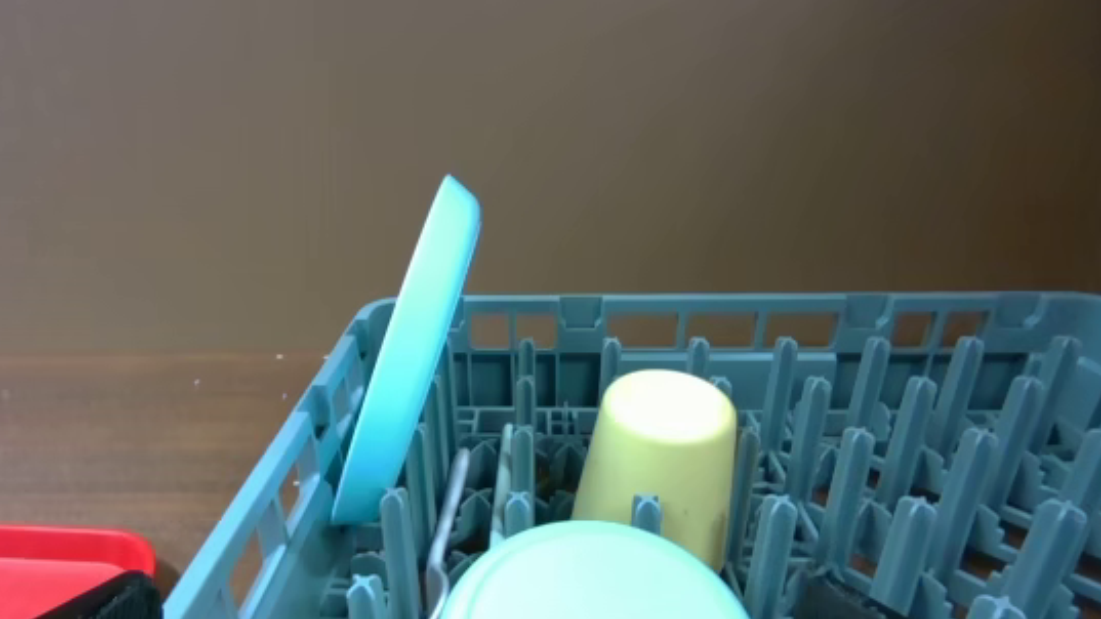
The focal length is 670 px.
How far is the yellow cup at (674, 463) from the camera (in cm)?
27.7
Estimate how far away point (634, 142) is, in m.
0.548
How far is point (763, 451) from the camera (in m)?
0.431
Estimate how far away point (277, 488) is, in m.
0.289
